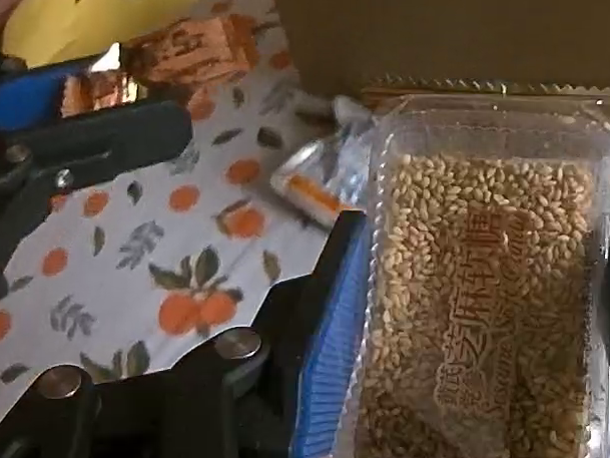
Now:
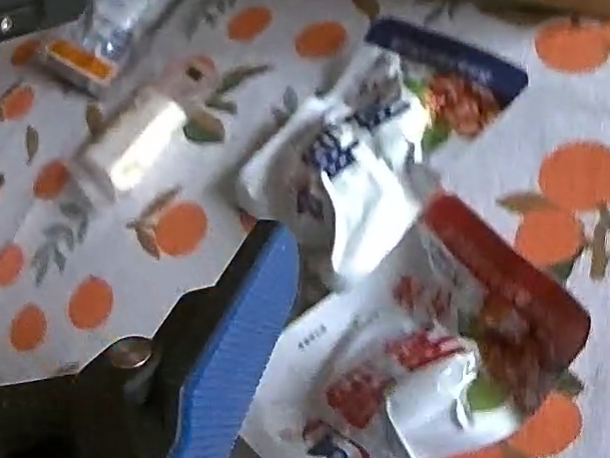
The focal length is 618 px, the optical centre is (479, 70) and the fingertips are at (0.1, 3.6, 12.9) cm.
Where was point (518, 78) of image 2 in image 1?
out of view
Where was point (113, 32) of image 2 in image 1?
[357, 182]
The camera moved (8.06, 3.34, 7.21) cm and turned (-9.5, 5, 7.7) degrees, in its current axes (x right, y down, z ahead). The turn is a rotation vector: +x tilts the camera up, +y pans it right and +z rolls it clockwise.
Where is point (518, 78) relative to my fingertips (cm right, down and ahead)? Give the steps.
In image 1: out of view, so can't triangulate
Estimated depth ≈ 18.8 cm
Right of the camera = (x - centre x) * depth / focal length = (518 - 479) * 18.8 / 618 = 1.2 cm
Down from the camera = (y - centre y) * depth / focal length = (78 - 70) * 18.8 / 618 = 0.2 cm
From the fingertips = (right, down, depth) - fingertips = (1.2, 0.2, 18.8) - (0.1, 3.6, 12.9) = (1.1, -3.4, 5.9) cm
Between the fingers? no
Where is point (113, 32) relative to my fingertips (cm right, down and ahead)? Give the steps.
In image 1: (357, 182)
Lens distortion: too large to triangulate
Estimated depth ≈ 24.7 cm
Right of the camera ≈ -16.8 cm
Down from the camera ≈ -1.7 cm
From the fingertips = (right, down, depth) - fingertips = (-16.8, -1.7, 24.7) - (0.1, 3.6, 12.9) = (-16.9, -5.3, 11.8) cm
Between the fingers? no
